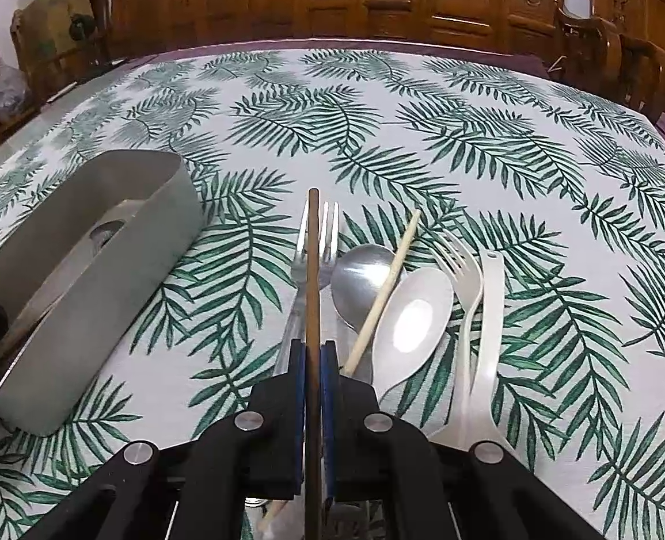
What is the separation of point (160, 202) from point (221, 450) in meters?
0.17

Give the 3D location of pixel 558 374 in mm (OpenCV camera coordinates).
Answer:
(121, 56, 156)

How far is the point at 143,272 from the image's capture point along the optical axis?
196mm

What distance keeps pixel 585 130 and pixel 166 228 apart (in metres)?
0.46

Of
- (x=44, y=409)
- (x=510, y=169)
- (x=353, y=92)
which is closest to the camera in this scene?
(x=44, y=409)

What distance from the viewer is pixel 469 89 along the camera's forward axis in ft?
1.33

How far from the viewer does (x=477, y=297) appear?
0.569ft

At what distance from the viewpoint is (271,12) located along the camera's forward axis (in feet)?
3.60

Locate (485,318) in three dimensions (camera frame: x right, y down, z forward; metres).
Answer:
(0.073, 0.023, 0.158)

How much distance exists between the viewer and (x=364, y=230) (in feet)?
0.77

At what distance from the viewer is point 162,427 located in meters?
0.15

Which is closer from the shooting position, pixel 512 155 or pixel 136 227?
pixel 136 227

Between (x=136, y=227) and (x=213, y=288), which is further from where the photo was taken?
(x=213, y=288)

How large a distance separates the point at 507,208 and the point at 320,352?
199mm

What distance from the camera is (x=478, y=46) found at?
919 millimetres

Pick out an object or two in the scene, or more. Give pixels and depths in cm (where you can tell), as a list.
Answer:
- dark brown chopstick (312,267)
- leaf-print tablecloth (573,221): 23.0 cm

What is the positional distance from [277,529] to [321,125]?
0.34 m

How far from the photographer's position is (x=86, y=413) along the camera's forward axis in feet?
0.50
